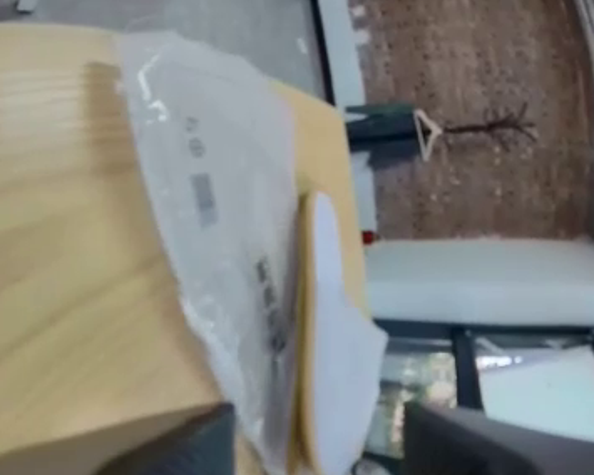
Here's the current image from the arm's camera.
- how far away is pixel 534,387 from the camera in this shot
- Approximately 0.74 metres
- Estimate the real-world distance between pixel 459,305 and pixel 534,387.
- Approximately 0.58 metres
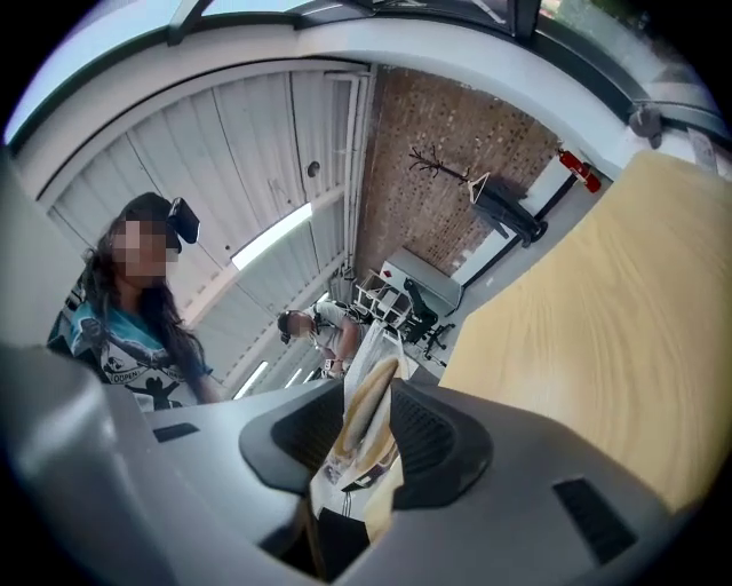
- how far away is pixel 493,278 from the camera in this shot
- Approximately 2.03 metres
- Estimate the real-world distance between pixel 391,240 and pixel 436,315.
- Approximately 1.63 metres
